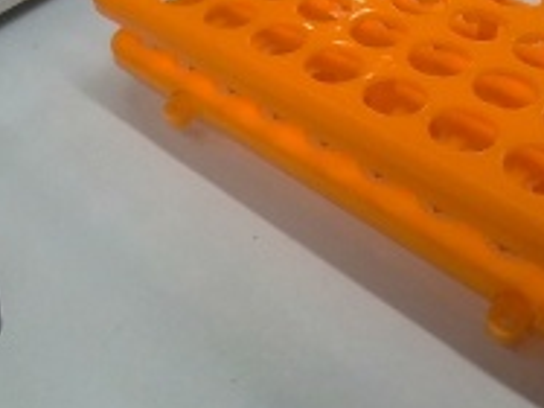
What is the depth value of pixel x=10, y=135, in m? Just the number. 0.254
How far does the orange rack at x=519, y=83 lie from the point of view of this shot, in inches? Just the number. 7.3
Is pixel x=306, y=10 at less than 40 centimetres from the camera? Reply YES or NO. YES.
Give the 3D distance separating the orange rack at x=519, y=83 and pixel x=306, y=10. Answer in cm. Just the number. 7.5
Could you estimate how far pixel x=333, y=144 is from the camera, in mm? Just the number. 185
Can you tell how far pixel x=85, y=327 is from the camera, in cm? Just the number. 19.5
